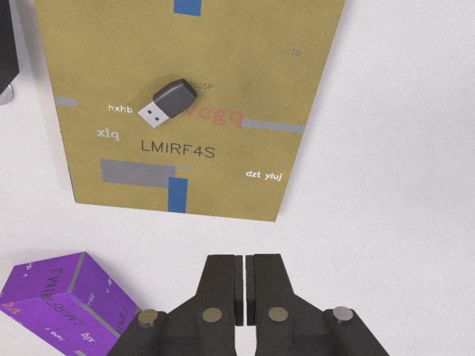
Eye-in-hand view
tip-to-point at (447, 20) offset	97 millimetres to the right, then 65 millimetres up, then 102 millimetres forward
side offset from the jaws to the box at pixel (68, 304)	128 millimetres to the left
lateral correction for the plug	Left
